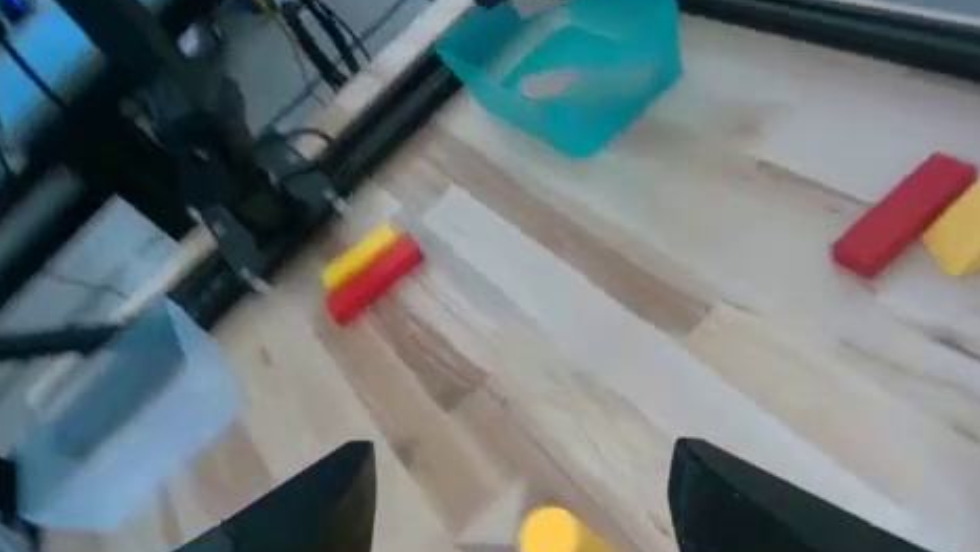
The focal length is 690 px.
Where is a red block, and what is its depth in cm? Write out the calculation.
Pixel: (895, 223)
Edge pixels: (846, 266), (963, 161)
Size in pixels = sqrt((963 - 846)**2 + (266 - 161)**2) = 157 px
True size ~ 8.0 cm
Depth = focal length * true size / size in pixels = 690 * 8.0 / 157 = 35.2 cm
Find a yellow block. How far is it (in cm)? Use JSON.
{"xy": [972, 236], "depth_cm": 33.3}
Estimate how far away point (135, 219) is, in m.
1.00
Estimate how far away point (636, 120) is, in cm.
51.8
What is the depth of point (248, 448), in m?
0.55
